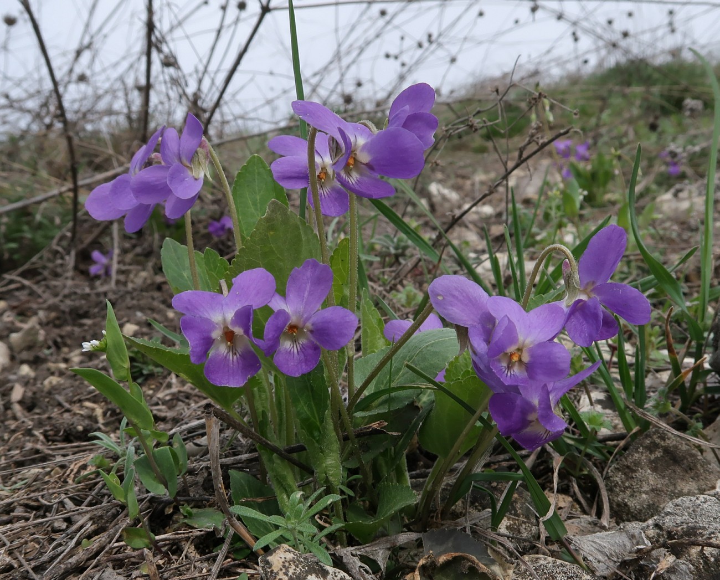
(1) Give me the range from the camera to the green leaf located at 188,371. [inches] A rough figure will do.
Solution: About 6 inches from the camera.
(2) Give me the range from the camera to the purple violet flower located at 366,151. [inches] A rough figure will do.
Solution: About 6 inches from the camera.
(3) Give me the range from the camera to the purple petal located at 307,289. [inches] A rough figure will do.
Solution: About 6 inches from the camera.
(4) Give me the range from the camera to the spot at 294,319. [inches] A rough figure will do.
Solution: About 6 inches from the camera.
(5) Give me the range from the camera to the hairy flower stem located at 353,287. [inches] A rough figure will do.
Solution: About 7 inches from the camera.
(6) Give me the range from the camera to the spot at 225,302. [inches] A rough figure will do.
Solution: About 6 inches from the camera.
